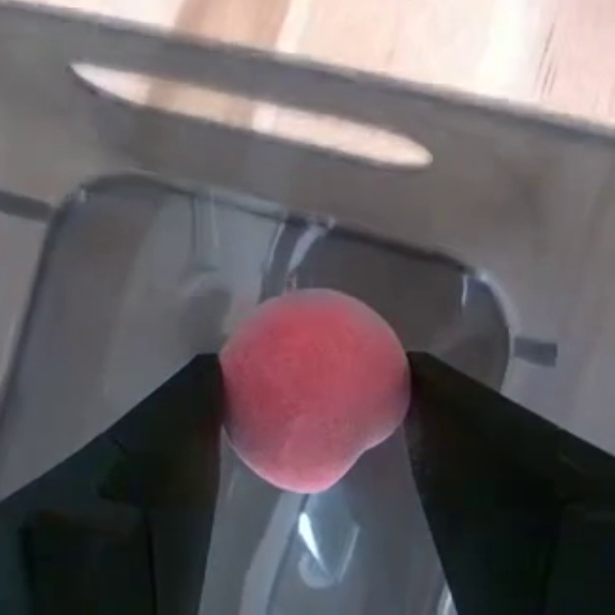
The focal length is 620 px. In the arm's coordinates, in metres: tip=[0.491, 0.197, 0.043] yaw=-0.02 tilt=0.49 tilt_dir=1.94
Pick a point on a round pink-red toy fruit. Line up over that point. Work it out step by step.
Round pink-red toy fruit: at (314, 386)
Going straight down, the gripper lands at: (321, 378)
Offset right in the picture: about 0.000 m
Offset up in the picture: about 0.000 m
Picture right, in the arm's axes = (cos(yaw), sin(yaw)) = (cos(-0.02), sin(-0.02)) = (1.000, -0.020)
Picture up, in the arm's axes = (-sin(yaw), cos(yaw)) = (0.020, 1.000)
Move = offset right * picture right + offset up * picture up = 0.000 * (1.000, -0.020) + 0.000 * (0.020, 1.000) = (0.000, 0.000) m
Goal = tip + move = (0.491, 0.197) + (0.000, 0.000) = (0.491, 0.197) m
Length of the move = sqrt(0.000^2 + 0.000^2) = 0.000 m
Lined up already (within 0.02 m)? 0.000 < 0.02, so yes
